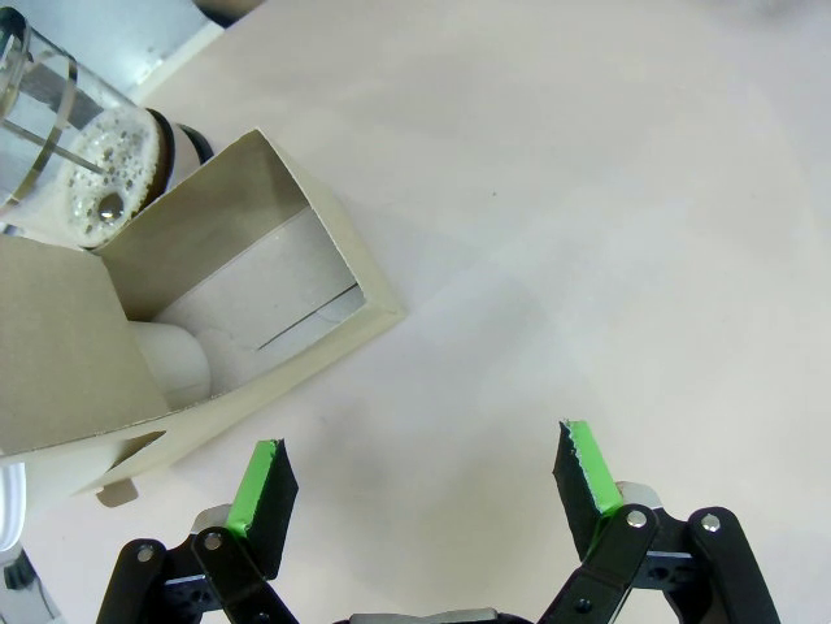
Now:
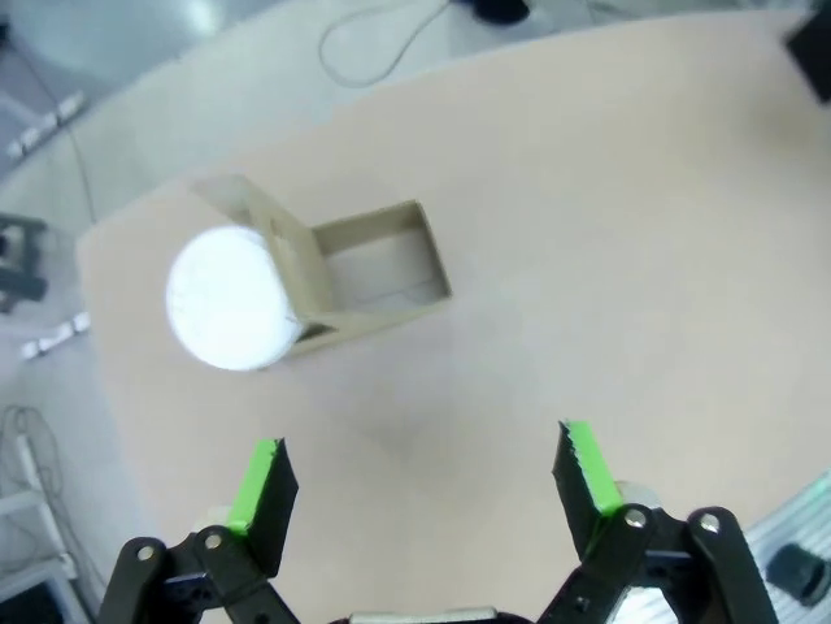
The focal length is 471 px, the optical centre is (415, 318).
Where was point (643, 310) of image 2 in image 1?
[733, 222]
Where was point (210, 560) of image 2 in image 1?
on the gripper
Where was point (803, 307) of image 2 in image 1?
out of view
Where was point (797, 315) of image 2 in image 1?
out of view
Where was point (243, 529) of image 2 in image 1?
on the gripper
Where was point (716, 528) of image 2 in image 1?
on the gripper
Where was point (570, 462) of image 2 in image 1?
on the gripper
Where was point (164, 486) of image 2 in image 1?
out of view
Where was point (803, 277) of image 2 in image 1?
out of view
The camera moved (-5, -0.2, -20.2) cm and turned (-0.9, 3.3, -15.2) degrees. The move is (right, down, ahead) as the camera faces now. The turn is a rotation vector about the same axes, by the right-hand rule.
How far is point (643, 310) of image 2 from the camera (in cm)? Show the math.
Same point in image 1: (733, 222)
Lens distortion: too large to triangulate
Estimated depth ≈ 43.9 cm
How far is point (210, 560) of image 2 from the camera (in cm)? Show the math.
Same point in image 1: it moves with the camera, so can't triangulate
Estimated depth ≈ 8.5 cm
